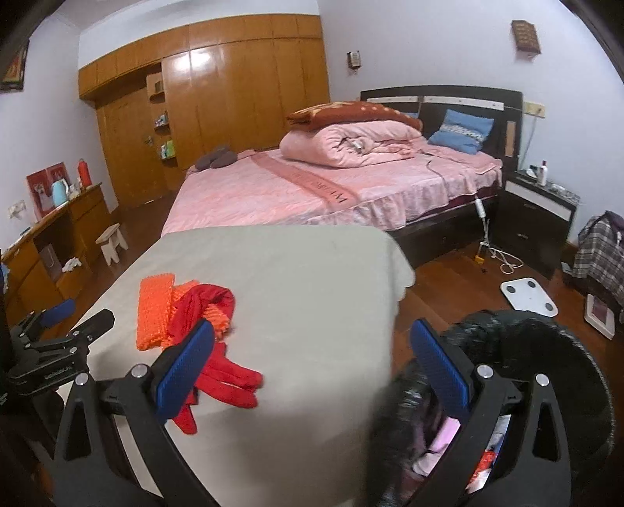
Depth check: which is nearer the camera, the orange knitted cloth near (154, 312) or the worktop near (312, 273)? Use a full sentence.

Looking at the orange knitted cloth near (154, 312) and the worktop near (312, 273), the camera sits closer to the orange knitted cloth.

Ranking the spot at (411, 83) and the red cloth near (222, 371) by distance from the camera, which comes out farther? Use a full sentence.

In this photo, of the spot at (411, 83) and the red cloth near (222, 371), the more distant one is the spot at (411, 83).

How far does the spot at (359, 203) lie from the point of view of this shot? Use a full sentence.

The estimated depth of the spot at (359, 203) from the camera is 845 mm.

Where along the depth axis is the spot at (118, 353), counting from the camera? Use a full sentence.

The spot at (118, 353) sits 246 mm from the camera.

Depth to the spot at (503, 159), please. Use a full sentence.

Measured from the camera, the spot at (503, 159) is 1143 mm away.

